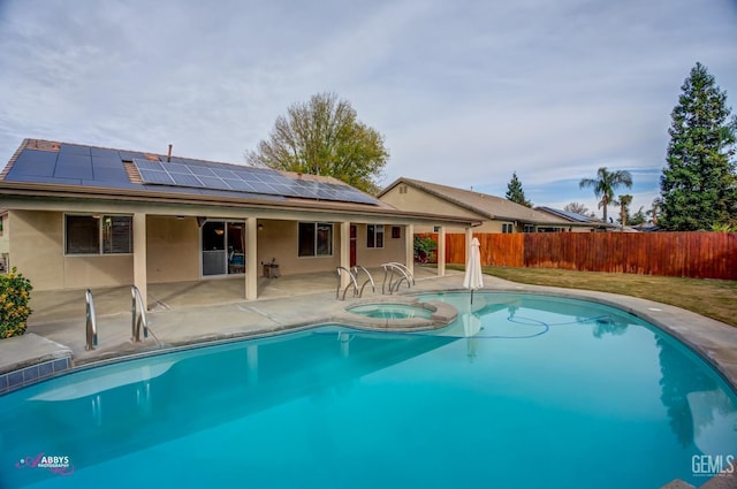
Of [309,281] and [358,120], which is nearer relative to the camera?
[309,281]

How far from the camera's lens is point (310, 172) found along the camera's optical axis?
30.1m

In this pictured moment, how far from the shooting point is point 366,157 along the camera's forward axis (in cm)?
3284

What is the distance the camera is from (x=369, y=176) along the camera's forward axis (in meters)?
33.7

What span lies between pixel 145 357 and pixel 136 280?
94.3 inches

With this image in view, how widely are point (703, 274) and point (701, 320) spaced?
9.89 metres

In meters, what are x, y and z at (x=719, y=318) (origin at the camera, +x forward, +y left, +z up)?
(8.18, -7.84, -1.65)

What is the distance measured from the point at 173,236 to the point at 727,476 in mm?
13450

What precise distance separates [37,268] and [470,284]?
12.3 m

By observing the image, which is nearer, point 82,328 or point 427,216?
point 82,328

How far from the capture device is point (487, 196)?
31.3m

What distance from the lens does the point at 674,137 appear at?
25547 millimetres

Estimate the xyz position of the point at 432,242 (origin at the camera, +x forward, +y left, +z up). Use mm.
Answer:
(21641, -3780, 136)

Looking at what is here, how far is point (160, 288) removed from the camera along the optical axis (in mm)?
11109

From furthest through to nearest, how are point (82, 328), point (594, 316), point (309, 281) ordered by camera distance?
point (309, 281)
point (594, 316)
point (82, 328)

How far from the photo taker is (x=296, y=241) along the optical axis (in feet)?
50.0

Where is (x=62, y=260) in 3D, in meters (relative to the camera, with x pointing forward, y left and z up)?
(10.73, 8.97, -0.47)

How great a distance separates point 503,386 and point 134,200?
773 centimetres

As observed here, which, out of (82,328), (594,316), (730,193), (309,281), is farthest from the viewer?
(730,193)

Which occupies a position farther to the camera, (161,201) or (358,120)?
(358,120)

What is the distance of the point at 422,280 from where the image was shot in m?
14.6

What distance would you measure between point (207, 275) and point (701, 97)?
107 ft

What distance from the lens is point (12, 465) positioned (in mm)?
3561
